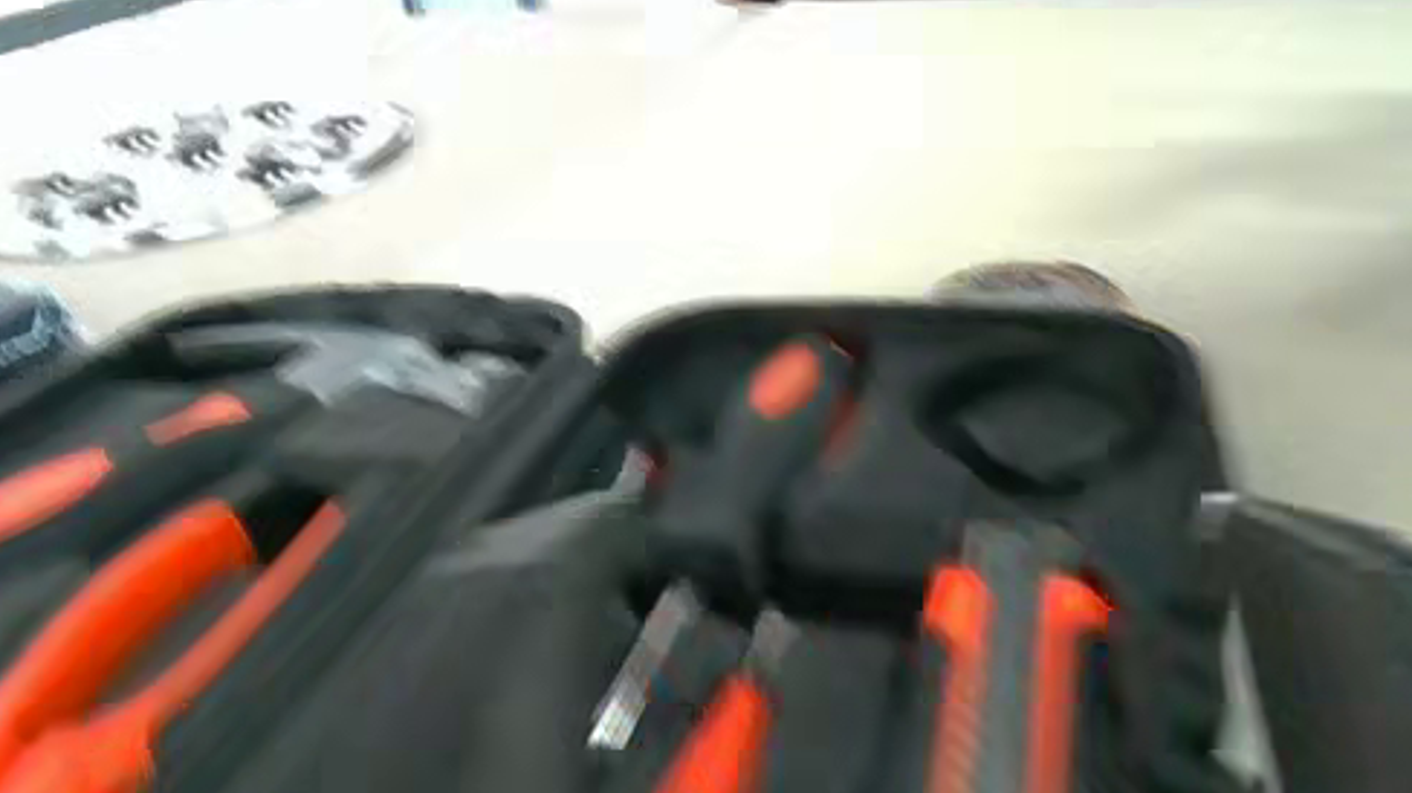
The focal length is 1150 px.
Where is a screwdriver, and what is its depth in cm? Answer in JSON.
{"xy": [782, 415], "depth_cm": 24.5}
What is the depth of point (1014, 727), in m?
0.167
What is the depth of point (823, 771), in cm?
16.4
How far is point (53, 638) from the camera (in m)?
0.195
